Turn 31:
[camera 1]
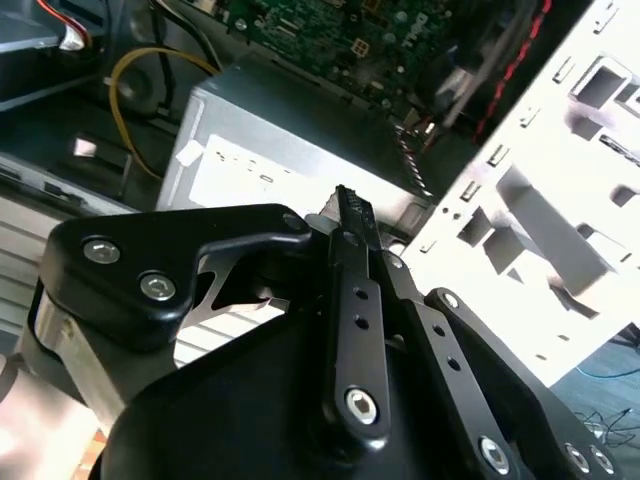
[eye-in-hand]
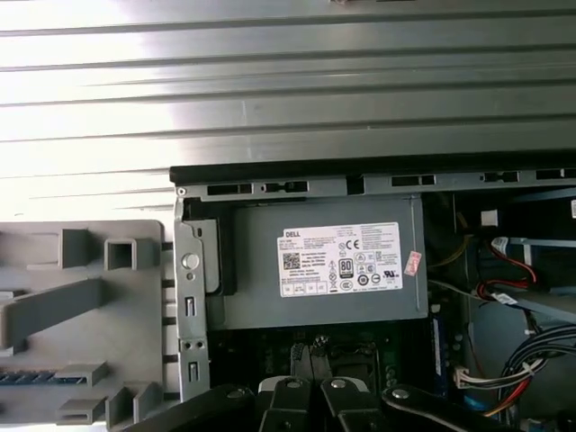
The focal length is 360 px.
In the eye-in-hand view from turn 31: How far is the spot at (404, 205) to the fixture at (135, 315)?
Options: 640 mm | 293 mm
293 mm
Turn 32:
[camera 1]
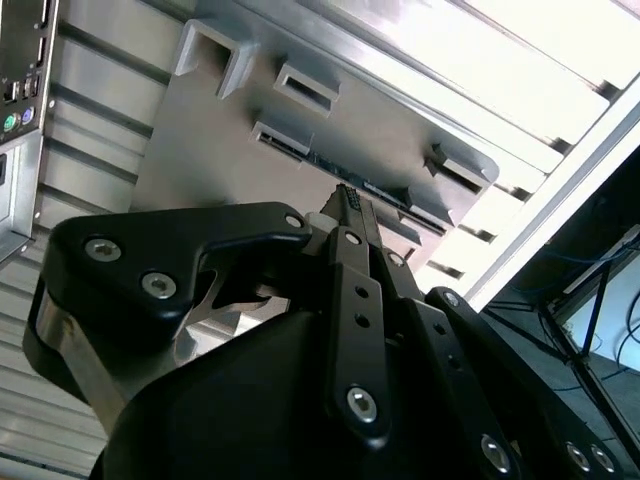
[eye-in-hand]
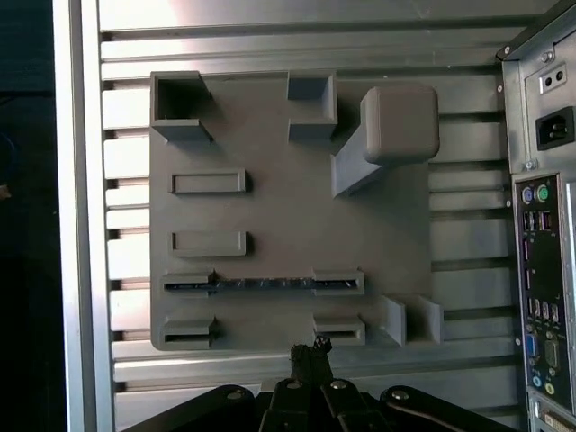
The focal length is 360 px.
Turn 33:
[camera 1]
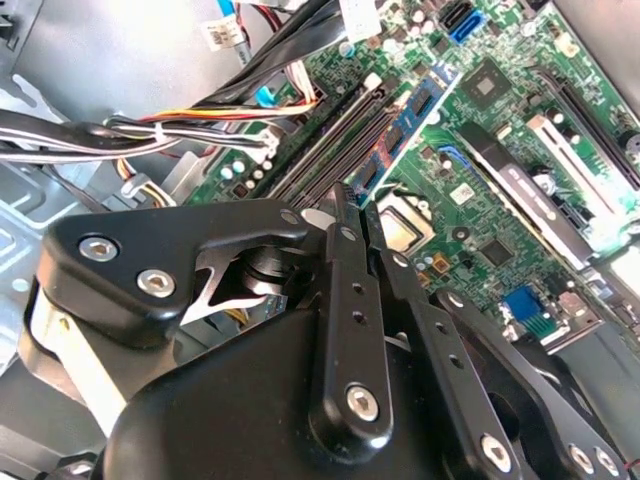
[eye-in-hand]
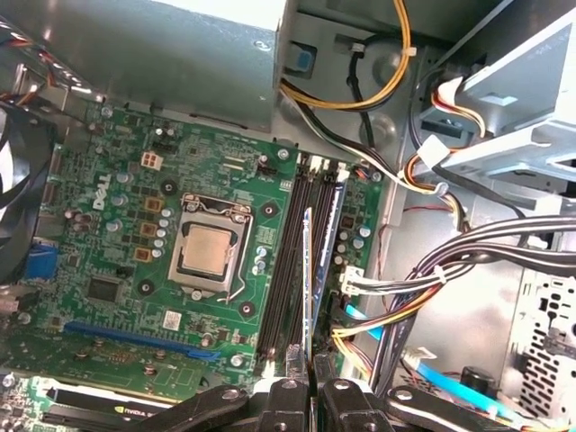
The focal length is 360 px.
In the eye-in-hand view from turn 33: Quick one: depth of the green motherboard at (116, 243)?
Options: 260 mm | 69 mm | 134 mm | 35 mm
260 mm
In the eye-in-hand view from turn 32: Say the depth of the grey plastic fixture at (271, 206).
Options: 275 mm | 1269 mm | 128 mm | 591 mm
275 mm
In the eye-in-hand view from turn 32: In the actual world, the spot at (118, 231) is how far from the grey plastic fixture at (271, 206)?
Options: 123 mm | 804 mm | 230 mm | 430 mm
123 mm
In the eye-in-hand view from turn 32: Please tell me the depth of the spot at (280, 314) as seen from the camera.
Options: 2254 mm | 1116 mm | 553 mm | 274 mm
274 mm
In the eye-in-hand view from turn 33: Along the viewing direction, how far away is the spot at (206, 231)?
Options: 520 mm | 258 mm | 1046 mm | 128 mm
258 mm
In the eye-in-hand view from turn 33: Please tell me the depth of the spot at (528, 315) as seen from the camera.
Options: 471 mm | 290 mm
290 mm
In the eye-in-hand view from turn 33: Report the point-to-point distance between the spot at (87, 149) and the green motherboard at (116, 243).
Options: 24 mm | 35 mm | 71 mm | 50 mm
71 mm
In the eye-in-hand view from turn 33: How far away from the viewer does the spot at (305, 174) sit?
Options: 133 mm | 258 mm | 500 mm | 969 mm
258 mm
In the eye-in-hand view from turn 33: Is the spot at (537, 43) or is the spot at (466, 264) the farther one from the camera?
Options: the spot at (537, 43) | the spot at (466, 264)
the spot at (466, 264)
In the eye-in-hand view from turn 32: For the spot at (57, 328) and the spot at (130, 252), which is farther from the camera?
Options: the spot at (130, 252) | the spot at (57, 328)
the spot at (57, 328)
